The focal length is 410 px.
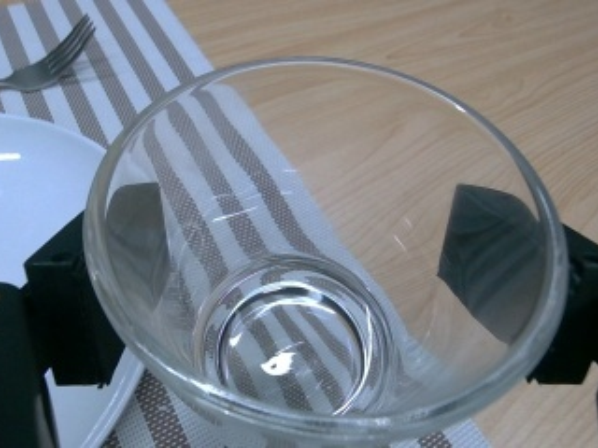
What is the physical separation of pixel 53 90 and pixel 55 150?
6.7 centimetres

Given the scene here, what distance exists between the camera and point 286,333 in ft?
0.554

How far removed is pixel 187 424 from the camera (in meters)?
0.158

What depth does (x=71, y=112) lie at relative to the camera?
23.5 cm

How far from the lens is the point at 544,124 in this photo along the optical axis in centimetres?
28.8

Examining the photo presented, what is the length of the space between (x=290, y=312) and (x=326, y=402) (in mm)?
38

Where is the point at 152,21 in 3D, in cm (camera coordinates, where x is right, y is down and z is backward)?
(-10.8, -14.9, -29.2)

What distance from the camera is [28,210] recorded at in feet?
0.634

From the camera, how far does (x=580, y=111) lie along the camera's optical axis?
0.300 metres

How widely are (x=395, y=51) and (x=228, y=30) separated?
12.6 cm

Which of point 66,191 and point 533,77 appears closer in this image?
point 66,191

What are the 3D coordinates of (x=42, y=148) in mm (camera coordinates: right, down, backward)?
(-132, -39, -201)

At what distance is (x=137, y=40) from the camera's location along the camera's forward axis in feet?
0.914

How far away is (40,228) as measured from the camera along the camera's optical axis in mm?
189

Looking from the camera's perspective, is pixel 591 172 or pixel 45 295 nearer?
pixel 45 295

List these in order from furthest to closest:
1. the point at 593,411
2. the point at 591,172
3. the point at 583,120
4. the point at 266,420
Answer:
the point at 583,120 > the point at 591,172 > the point at 593,411 > the point at 266,420

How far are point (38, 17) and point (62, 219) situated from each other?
18.2cm
